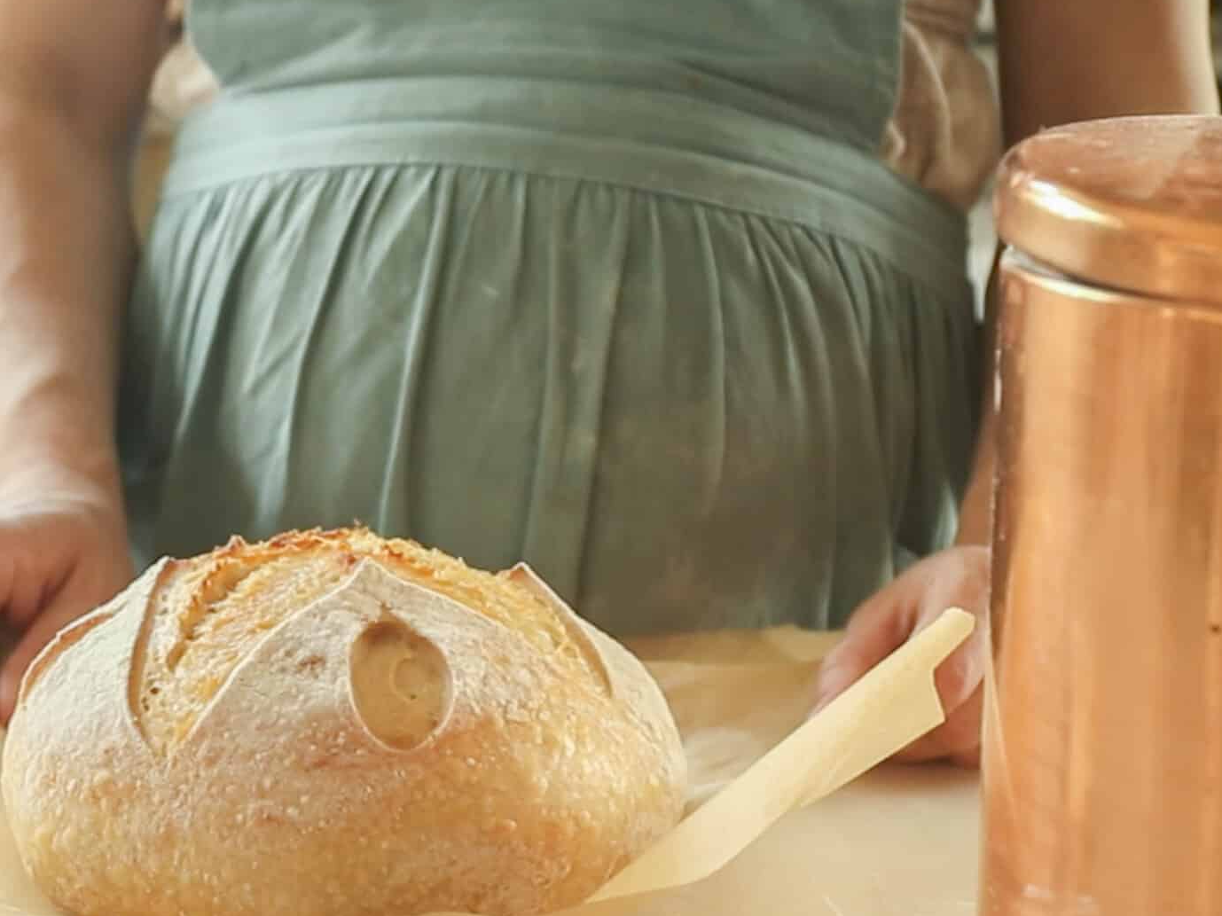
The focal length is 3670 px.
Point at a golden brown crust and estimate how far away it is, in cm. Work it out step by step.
Pixel: (330, 747)
Edge pixels: (10, 767), (670, 732)
Span in pixels = sqrt((670 - 10)^2 + (767 - 732)^2) = 661 px
Physical span ≈ 22.0 cm
Distance = focal length * physical span / span in pixels = 3670 * 22.0 / 661 = 122.1 cm
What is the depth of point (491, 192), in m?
1.461
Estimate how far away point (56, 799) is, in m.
1.229
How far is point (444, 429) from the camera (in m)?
1.469
